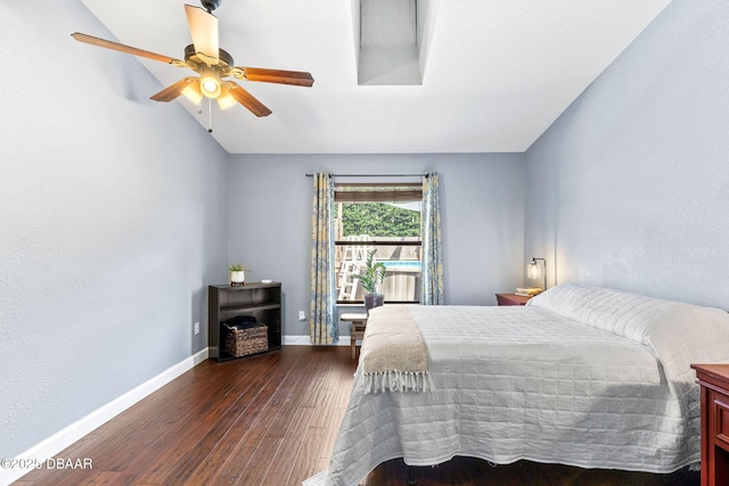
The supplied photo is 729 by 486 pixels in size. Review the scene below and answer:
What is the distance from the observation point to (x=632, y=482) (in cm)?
172

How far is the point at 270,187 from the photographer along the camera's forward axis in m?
4.52

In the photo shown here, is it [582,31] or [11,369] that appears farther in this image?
[582,31]

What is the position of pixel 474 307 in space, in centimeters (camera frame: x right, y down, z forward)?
(91, 54, 289)

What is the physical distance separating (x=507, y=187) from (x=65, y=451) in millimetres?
4692

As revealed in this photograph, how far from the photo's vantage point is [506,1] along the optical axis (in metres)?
2.04

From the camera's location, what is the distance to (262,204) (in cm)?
452

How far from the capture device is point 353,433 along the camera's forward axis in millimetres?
1560

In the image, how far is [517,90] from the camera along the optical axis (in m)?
3.00

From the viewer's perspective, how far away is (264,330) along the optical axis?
13.1ft

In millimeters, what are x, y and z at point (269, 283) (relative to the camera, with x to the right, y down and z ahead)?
(-1107, 477, 4066)

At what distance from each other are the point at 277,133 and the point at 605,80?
10.1 ft

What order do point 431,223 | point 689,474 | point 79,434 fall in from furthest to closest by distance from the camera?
1. point 431,223
2. point 79,434
3. point 689,474

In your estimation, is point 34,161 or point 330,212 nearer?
point 34,161

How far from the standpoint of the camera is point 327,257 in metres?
4.40

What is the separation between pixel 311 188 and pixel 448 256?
1.96 meters

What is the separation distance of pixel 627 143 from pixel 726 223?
0.95m

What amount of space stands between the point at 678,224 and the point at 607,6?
4.40 feet

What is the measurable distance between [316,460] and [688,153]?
104 inches

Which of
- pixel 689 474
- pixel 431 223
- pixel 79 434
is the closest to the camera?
pixel 689 474

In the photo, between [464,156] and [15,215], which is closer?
[15,215]

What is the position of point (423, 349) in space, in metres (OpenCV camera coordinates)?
(0.28, 0.52, 1.69)

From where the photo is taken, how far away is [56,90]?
6.59ft
